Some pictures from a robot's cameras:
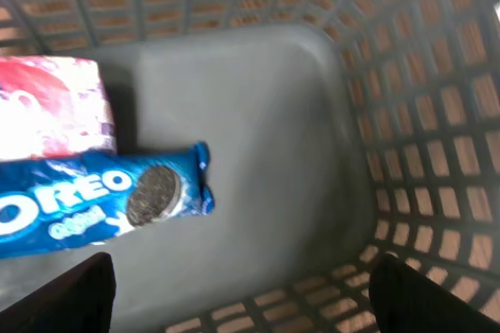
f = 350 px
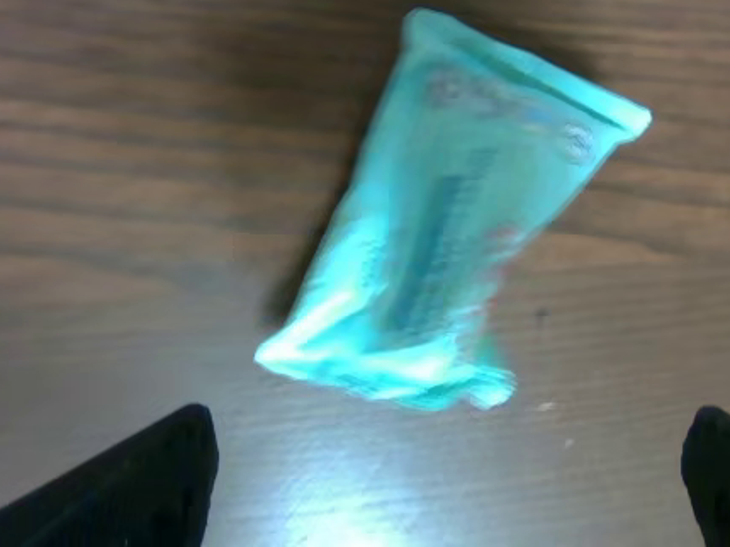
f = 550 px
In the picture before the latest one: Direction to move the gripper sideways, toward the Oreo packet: left.
